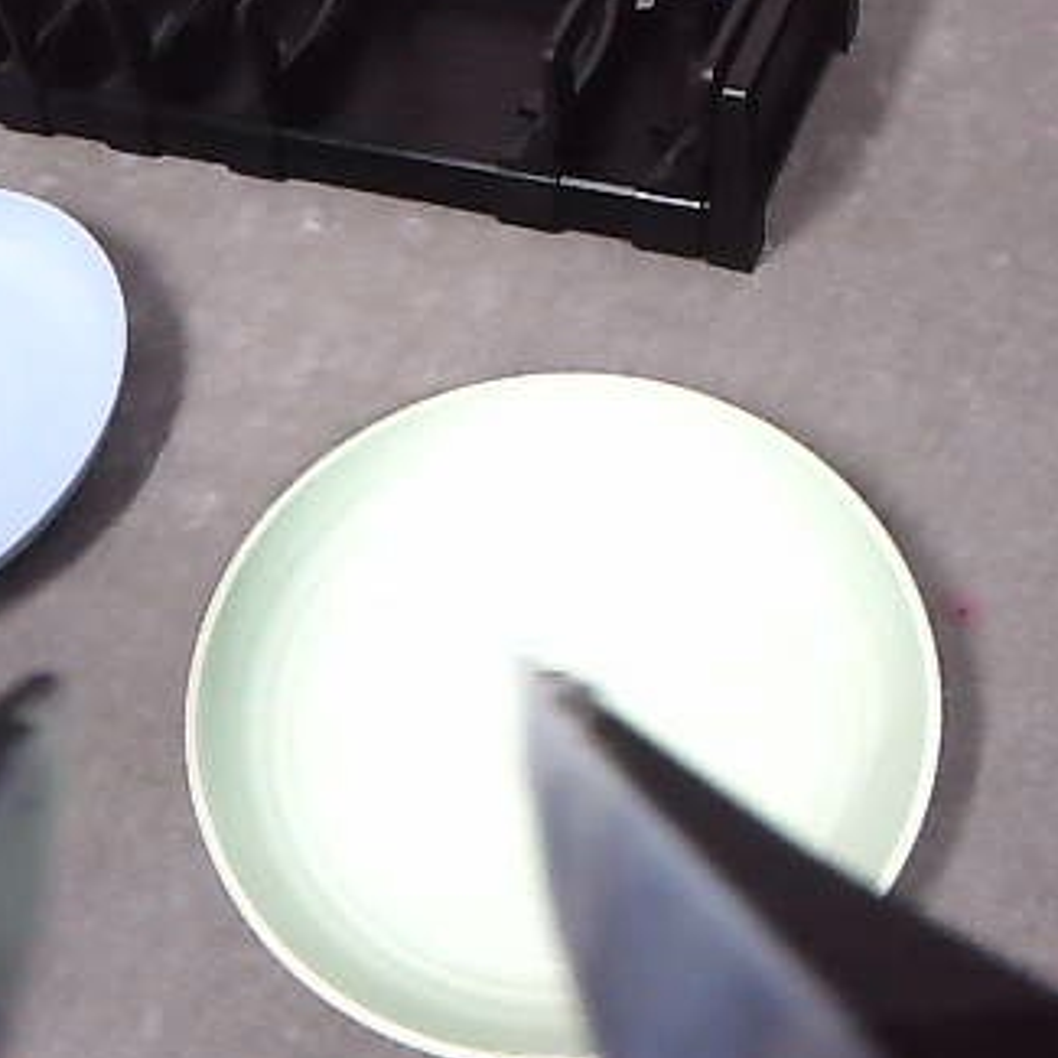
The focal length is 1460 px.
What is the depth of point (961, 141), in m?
0.492
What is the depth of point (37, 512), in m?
0.480
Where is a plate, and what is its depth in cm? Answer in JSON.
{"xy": [623, 532], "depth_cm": 44.3}
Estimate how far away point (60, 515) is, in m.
0.504
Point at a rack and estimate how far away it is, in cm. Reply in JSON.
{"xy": [623, 99], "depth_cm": 53.6}
